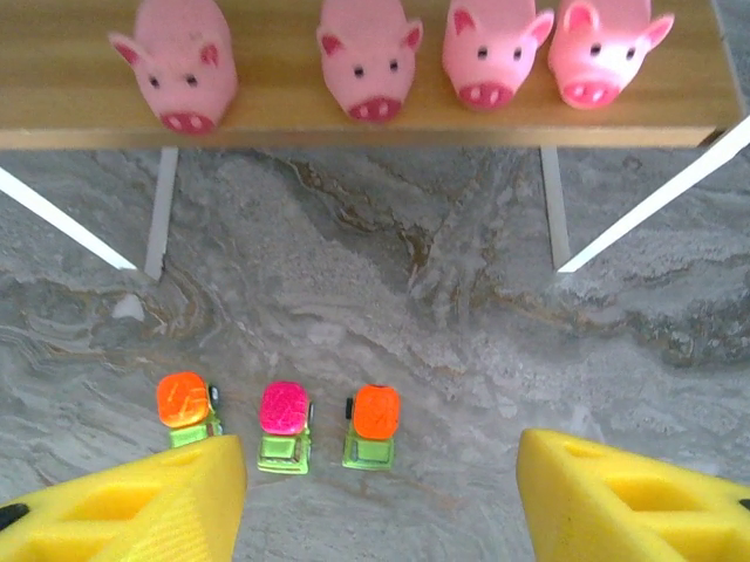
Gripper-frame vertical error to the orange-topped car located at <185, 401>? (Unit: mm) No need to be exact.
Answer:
Down: 97 millimeters
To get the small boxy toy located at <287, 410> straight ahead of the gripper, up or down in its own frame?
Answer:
Down
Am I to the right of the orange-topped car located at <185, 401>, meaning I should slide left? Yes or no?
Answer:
Yes
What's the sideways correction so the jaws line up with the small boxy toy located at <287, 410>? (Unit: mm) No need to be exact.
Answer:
Left: 50 millimeters
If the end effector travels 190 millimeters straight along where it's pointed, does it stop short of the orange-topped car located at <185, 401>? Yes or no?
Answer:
No
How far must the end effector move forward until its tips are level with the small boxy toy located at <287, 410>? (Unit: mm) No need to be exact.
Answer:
Approx. 131 millimeters
